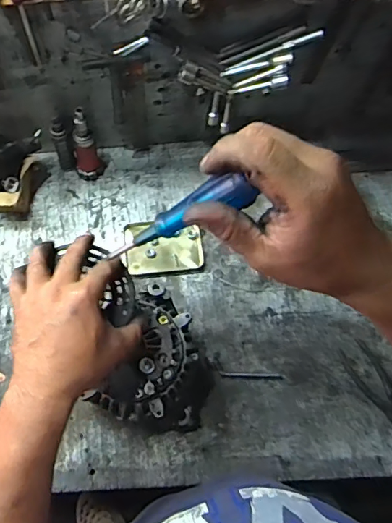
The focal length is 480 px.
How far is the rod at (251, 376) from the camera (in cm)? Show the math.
Edges: (219, 374), (283, 377)
Physical span ~ 9.6 cm
Span in the image = sqrt((283 - 219)**2 + (377 - 374)**2) = 64 px
Distance = focal length * physical span / span in the image = 480 * 9.6 / 64 = 72.0 cm
